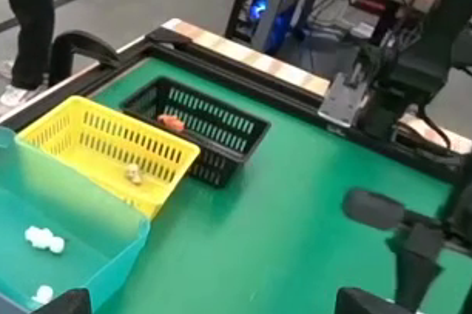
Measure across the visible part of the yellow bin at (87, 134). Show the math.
Real size: about 15.5 cm
Opposite edges: (52, 109), (176, 183)
Apparent size = sqrt((176 - 52)^2 + (183 - 109)^2) = 144 px
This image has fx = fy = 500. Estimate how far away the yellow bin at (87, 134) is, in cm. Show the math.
Distance from the camera = focal length * real size / apparent size = 500 * 15.5 / 144 = 53.8 cm
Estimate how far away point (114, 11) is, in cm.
291.5
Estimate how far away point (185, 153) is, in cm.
53.6
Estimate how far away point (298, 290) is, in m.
0.503
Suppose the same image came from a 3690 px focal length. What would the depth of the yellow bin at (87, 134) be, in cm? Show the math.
Distance from the camera = focal length * real size / apparent size = 3690 * 15.5 / 144 = 397.2 cm
